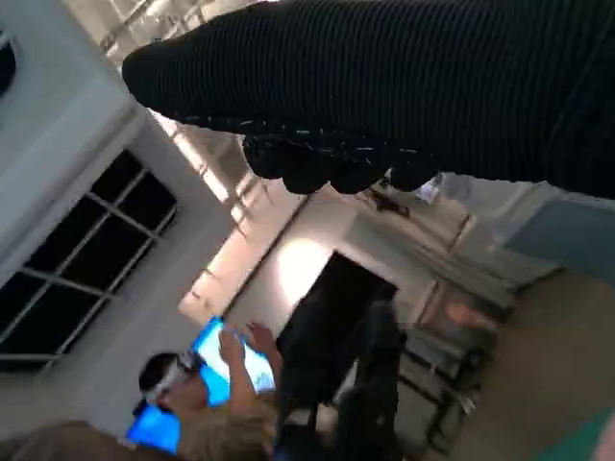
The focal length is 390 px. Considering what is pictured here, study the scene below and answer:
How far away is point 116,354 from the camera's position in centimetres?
315.4

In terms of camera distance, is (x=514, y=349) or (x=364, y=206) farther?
(x=364, y=206)

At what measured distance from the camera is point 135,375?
3114mm

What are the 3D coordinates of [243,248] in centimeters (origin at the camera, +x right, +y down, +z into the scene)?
(-64.2, 19.5, 394.3)

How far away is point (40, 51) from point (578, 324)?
3.088 meters

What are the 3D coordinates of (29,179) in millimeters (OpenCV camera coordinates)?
(-1293, -233, 1793)

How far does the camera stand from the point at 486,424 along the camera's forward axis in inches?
98.70

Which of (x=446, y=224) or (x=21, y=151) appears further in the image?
(x=446, y=224)

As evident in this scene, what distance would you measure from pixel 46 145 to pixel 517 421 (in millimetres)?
2887

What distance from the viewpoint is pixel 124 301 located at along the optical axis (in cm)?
327.6

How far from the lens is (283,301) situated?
3743 mm

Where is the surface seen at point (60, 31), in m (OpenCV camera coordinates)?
(-1.118, -0.898, 1.747)

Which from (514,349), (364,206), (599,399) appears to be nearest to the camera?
(599,399)

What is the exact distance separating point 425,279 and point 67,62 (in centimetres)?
318.2

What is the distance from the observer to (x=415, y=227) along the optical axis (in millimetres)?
3671

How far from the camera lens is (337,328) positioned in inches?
133.82

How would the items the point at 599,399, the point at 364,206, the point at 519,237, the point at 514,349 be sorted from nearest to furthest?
the point at 519,237 < the point at 599,399 < the point at 514,349 < the point at 364,206

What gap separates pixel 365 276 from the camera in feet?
11.643

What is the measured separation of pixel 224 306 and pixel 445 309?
2.063 metres

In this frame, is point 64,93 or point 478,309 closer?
point 64,93

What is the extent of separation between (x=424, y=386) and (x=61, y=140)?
10.393 feet

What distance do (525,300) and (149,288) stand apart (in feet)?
10.229

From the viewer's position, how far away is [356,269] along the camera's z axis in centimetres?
358.7
